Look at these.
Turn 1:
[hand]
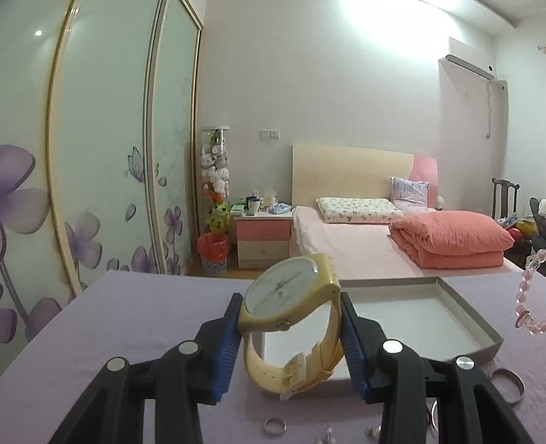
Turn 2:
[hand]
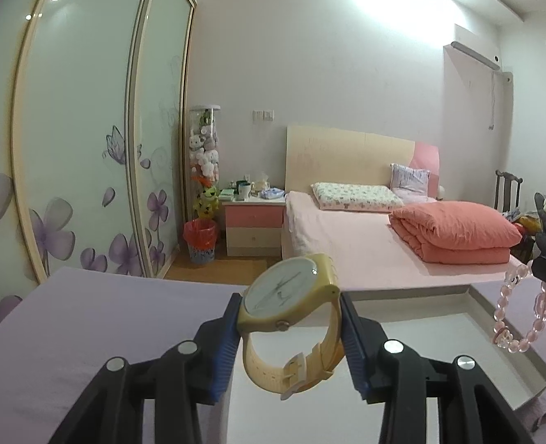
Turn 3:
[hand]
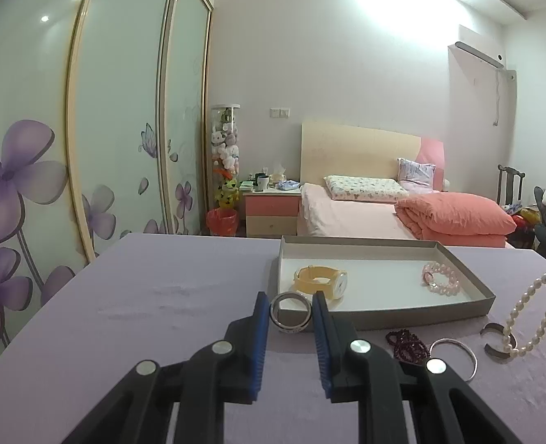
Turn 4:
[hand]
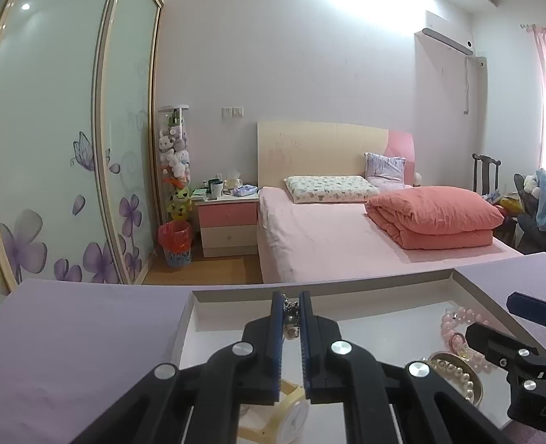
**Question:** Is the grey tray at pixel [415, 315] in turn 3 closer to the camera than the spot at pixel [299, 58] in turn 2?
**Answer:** yes

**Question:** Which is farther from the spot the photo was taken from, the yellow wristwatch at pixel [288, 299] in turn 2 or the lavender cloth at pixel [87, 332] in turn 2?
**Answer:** lavender cloth

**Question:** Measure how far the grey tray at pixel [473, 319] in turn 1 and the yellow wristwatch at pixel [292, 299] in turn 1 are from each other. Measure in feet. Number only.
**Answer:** 1.2

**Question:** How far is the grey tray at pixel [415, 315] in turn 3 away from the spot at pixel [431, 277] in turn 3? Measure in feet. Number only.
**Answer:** 0.4

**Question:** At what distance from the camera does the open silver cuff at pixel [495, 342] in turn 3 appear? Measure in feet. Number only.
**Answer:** 0.7

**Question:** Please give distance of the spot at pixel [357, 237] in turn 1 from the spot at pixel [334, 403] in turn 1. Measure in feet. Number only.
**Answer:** 4.7

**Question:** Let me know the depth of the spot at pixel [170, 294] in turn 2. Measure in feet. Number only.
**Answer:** 1.0

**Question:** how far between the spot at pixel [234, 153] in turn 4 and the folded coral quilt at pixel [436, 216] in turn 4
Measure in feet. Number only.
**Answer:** 5.2

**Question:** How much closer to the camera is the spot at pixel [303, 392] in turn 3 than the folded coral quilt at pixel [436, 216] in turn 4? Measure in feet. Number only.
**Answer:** 2.6

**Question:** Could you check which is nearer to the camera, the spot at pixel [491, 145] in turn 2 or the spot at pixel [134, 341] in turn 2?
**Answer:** spot at pixel [134, 341] in turn 2

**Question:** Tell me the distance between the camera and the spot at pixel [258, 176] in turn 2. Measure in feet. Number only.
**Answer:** 7.0

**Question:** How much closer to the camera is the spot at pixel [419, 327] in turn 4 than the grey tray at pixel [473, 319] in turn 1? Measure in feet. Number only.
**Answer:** 0.2

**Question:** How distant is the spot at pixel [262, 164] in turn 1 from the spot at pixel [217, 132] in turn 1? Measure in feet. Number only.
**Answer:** 1.6

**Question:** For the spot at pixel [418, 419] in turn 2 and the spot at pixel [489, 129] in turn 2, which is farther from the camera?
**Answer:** spot at pixel [489, 129] in turn 2

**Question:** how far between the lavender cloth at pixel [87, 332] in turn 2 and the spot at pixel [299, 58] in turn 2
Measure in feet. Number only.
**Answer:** 7.3

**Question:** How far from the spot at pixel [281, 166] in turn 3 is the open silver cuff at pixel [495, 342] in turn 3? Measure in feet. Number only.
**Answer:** 7.2

